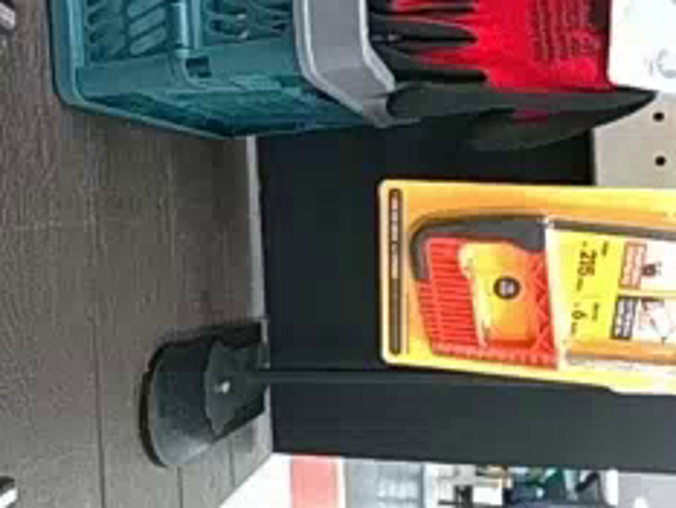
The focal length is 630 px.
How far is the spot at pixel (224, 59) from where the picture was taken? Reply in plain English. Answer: The depth is 29.4 cm.
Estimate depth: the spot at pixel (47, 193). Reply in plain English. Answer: Close to 31.4 cm.
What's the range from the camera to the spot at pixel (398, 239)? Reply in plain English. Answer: 38.7 cm.
